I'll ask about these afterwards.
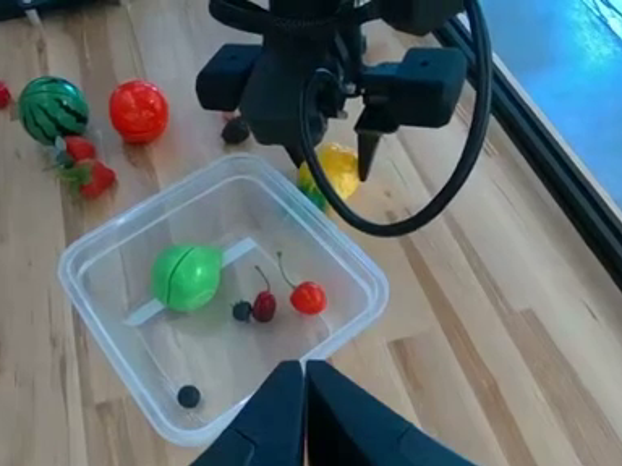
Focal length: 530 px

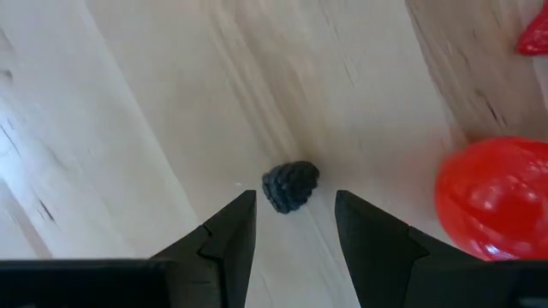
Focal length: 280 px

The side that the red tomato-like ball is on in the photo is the right.
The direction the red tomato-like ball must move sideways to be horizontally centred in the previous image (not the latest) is right.
